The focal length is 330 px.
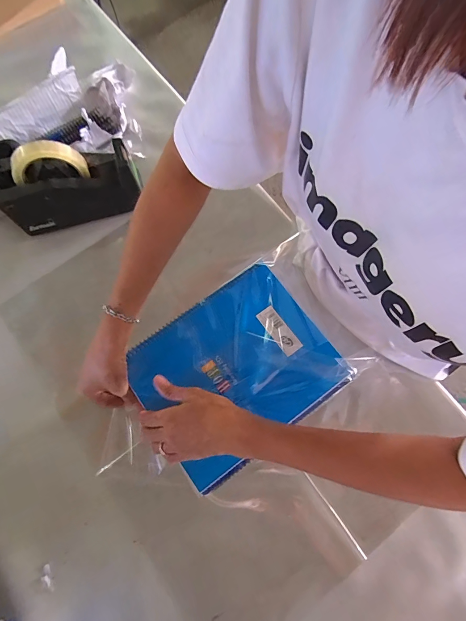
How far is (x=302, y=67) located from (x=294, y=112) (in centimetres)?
3.6

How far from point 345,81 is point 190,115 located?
0.153m

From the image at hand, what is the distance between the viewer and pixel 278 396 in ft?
1.401

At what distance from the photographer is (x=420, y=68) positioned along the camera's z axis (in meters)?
0.165

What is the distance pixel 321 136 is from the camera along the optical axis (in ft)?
0.878

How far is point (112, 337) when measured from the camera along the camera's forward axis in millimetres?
383

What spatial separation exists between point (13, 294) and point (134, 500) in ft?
1.181

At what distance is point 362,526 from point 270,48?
490mm

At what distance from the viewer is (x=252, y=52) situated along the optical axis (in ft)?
0.796

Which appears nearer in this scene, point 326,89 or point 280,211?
point 326,89

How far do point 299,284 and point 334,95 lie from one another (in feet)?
1.041

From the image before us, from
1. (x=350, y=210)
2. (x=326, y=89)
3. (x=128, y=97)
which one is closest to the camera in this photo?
(x=326, y=89)

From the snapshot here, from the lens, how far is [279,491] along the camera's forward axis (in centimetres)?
44.0

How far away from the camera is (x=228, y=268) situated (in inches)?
22.29

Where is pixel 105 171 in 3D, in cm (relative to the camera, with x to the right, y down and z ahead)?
(-19.0, -20.4, 49.7)

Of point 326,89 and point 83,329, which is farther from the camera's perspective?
point 83,329

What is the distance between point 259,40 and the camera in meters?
0.237

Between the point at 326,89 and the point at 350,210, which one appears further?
the point at 350,210

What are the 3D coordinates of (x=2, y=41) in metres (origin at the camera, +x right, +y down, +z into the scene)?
(-0.443, -0.513, 0.654)

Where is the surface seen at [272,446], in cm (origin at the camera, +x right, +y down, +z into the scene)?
(3.9, 13.6, 32.4)

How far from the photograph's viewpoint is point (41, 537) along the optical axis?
41.4 centimetres

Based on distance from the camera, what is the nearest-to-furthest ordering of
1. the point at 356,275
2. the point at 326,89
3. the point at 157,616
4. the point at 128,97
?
1. the point at 326,89
2. the point at 356,275
3. the point at 157,616
4. the point at 128,97

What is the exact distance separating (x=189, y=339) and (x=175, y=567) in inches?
11.59
